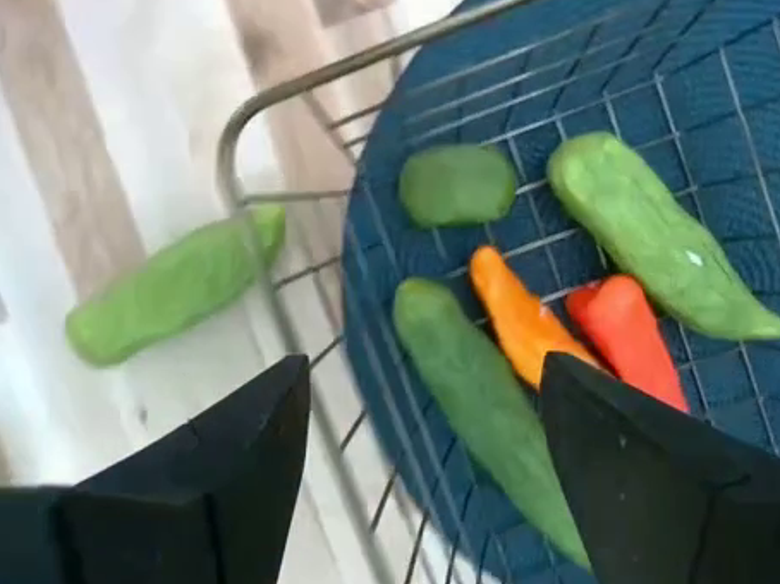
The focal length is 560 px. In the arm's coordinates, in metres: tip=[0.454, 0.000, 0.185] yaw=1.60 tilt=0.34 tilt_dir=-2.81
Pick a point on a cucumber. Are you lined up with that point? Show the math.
Cucumber: at (461, 365)
Spot straight below the gripper: (434, 312)
Error right in the picture ~ 0.012 m
Error up in the picture ~ -0.024 m
Picture right, in the arm's axes = (cos(yaw), sin(yaw)) = (cos(1.60), sin(1.60)) = (-0.029, 1.000)
Picture up, in the arm's axes = (-sin(yaw), cos(yaw)) = (-1.000, -0.029)
Move = error right * picture right + error up * picture up = 0.012 * (-0.029, 1.000) + (-0.024) * (-1.000, -0.029) = (0.024, 0.013) m
Target = tip + move = (0.454, 0.000) + (0.024, 0.013) = (0.478, 0.013) m
Distance to move = sqrt(0.024**2 + 0.013**2) = 0.027 m
Lined up (within 0.02 m)? 0.027 >= 0.02, so no
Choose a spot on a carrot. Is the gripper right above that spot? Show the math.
Carrot: at (530, 330)
Spot straight below the gripper: (434, 312)
Error right in the picture ~ 0.046 m
Error up in the picture ~ -0.009 m
Picture right, in the arm's axes = (cos(yaw), sin(yaw)) = (cos(1.60), sin(1.60)) = (-0.029, 1.000)
Picture up, in the arm's axes = (-sin(yaw), cos(yaw)) = (-1.000, -0.029)
Move = error right * picture right + error up * picture up = 0.046 * (-0.029, 1.000) + (-0.009) * (-1.000, -0.029) = (0.008, 0.046) m
Target = tip + move = (0.454, 0.000) + (0.008, 0.046) = (0.462, 0.046) m
Distance to move = sqrt(0.008**2 + 0.046**2) = 0.047 m
Lined up (within 0.02 m)? 0.047 >= 0.02, so no
